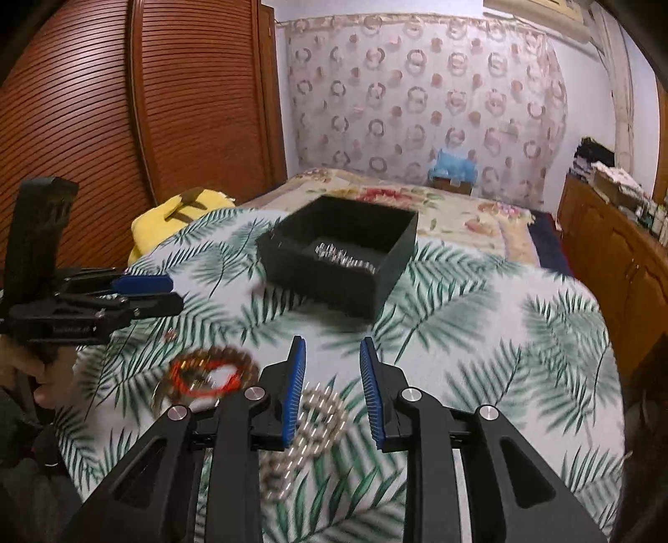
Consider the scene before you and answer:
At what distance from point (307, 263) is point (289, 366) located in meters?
0.133

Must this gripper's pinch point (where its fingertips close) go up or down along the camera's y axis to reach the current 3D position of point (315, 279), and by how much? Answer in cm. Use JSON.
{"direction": "up", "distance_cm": 3.9}

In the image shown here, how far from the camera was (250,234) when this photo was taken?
0.370 m

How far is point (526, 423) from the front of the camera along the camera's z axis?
0.129 m

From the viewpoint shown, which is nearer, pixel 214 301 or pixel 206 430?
pixel 206 430

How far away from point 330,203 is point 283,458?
28.2 cm

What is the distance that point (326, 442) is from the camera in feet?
0.463

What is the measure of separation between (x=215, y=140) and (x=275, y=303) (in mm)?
1045

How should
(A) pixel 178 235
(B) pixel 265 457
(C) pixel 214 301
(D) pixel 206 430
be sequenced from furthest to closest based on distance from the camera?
1. (A) pixel 178 235
2. (C) pixel 214 301
3. (B) pixel 265 457
4. (D) pixel 206 430

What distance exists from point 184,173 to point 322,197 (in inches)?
33.25

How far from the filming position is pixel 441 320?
0.219m

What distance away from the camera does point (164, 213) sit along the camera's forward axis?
1.979ft

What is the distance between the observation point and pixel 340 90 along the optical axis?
5.504 ft

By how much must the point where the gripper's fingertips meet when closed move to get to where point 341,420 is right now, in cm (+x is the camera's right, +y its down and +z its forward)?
(0.5, 5.4, 2.3)

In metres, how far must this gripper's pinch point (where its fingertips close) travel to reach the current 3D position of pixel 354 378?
0.067

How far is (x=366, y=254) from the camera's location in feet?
1.001

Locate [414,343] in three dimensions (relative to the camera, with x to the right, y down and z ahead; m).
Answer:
(0.069, 0.051, 0.204)

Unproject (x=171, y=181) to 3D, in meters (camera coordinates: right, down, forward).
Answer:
(-0.619, -0.388, 0.793)

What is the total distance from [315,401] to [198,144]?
3.596 ft

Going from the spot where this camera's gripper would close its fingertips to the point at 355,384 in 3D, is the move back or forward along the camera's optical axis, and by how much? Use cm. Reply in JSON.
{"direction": "forward", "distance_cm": 5.0}

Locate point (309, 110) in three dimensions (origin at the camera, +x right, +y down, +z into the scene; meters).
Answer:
(-0.198, -1.494, 1.877)

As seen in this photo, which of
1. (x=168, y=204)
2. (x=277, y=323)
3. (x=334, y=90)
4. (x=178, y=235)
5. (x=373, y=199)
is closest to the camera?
(x=277, y=323)

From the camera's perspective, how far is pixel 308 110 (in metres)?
1.887

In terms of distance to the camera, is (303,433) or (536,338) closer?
(303,433)

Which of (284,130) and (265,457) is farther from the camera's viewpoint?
(284,130)

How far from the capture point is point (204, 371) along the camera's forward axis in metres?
0.169

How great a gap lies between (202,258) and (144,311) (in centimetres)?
20.2
